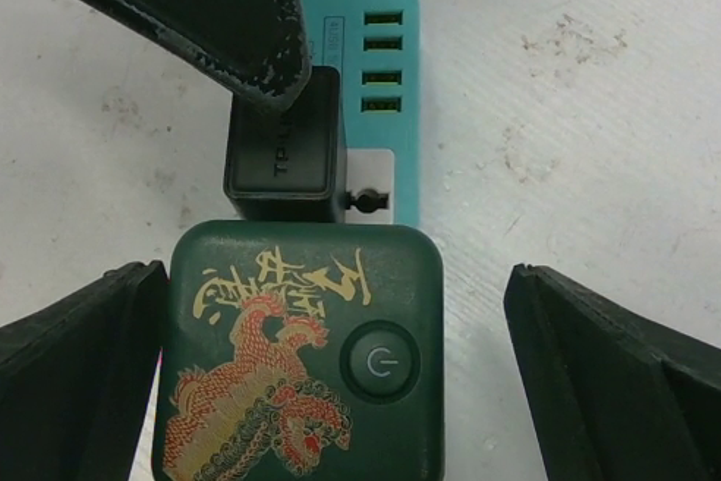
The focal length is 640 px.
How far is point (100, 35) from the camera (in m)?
0.256
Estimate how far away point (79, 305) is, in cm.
11.2
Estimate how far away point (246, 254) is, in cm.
13.2
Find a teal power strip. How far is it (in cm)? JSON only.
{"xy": [364, 27], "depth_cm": 21.0}
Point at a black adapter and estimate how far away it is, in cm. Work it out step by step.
Position in the image: (286, 147)
Opposite edges: (227, 144), (345, 144)
Size in pixels = 345 - 227 = 118 px
True size ≈ 2.9 cm
Distance from the camera = focal length × true size / size in pixels = 640 × 2.9 / 118 = 15.7 cm
